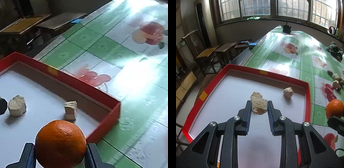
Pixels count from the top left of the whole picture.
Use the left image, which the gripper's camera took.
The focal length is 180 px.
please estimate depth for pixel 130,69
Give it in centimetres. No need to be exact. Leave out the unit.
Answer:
33
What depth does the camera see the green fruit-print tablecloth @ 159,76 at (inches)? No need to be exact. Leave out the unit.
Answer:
12
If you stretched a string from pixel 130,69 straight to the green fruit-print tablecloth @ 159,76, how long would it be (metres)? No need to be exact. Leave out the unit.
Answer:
0.06
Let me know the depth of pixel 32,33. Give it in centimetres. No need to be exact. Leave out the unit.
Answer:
149
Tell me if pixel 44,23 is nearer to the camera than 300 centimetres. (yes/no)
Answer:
yes
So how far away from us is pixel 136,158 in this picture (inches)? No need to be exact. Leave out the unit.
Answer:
8
